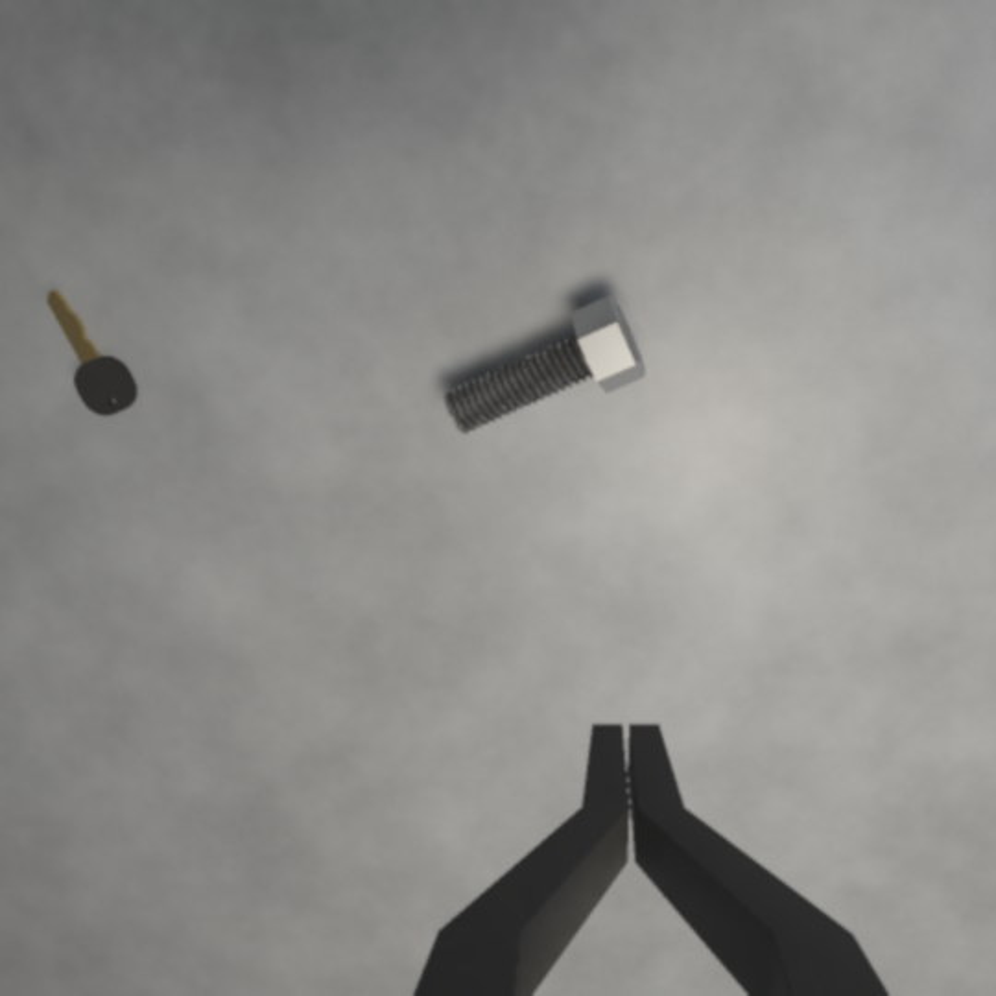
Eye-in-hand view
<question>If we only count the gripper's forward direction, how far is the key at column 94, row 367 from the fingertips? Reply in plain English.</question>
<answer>Counting only the direction the gripper points, the key at column 94, row 367 is ahead of the jaw tips by 26.5cm.</answer>
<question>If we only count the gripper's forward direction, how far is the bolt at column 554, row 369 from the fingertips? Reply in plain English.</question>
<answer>Counting only the direction the gripper points, the bolt at column 554, row 369 is ahead of the jaw tips by 23.6cm.</answer>
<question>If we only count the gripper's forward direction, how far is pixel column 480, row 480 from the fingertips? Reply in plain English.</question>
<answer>Counting only the direction the gripper points, pixel column 480, row 480 is ahead of the jaw tips by 26.0cm.</answer>
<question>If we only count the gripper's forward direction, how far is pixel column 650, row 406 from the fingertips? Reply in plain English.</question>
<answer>Counting only the direction the gripper points, pixel column 650, row 406 is ahead of the jaw tips by 25.7cm.</answer>
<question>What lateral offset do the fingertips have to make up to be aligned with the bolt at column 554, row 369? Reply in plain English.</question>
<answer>The left/right displacement of the bolt at column 554, row 369 relative to the tool tip is 1.7cm left.</answer>
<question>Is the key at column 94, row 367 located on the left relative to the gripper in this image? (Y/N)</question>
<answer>Y</answer>
